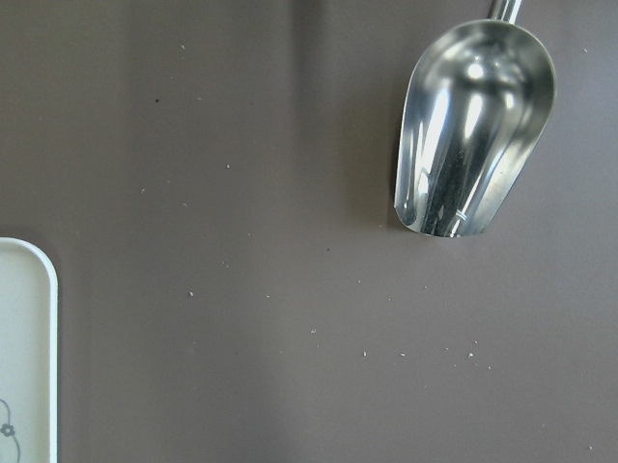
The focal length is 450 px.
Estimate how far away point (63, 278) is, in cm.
33.1
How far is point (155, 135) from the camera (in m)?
0.329
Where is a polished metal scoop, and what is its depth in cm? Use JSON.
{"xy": [479, 100], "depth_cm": 30.9}
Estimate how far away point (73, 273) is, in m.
0.331
